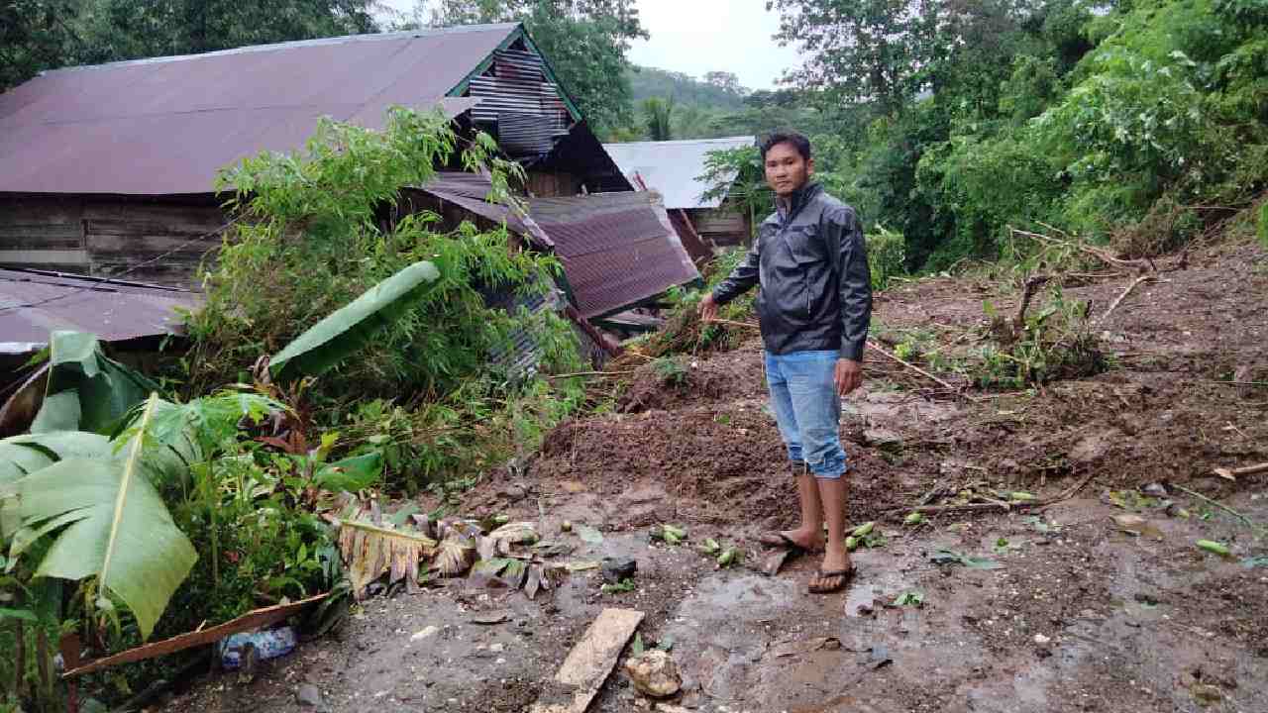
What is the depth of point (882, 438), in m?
4.99
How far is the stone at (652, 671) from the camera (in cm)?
281.2
